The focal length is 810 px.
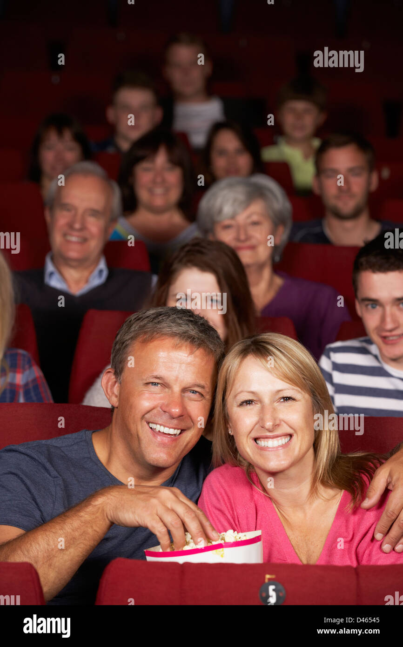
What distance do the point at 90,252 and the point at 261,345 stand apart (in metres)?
0.97

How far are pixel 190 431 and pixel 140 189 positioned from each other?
136cm

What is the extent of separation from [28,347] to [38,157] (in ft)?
3.82

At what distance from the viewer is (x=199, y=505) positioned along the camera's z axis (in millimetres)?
1081

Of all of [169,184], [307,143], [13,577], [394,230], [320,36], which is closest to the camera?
[13,577]

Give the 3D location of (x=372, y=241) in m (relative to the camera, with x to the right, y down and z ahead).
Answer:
(0.32, -0.15, 1.53)

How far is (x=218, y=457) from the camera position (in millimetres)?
1148

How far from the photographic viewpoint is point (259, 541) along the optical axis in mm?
867

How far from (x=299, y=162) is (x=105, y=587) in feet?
7.61

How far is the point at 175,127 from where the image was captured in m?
3.06

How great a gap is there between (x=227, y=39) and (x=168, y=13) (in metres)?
0.48

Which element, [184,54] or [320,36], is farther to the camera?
[320,36]

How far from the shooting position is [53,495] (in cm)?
106

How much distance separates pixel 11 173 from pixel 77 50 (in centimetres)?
104

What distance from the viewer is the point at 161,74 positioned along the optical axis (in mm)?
3467

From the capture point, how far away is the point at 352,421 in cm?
122

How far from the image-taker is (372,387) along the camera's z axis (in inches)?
60.1

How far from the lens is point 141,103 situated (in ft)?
9.14

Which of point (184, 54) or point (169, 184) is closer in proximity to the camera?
point (169, 184)

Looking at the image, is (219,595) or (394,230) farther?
(394,230)

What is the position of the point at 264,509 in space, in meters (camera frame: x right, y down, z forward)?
(0.08, 0.25, 1.08)

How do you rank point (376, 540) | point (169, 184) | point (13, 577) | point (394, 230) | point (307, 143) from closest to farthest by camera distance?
1. point (13, 577)
2. point (376, 540)
3. point (394, 230)
4. point (169, 184)
5. point (307, 143)

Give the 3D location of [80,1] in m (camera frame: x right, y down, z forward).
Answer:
(-0.56, -1.50, 3.79)
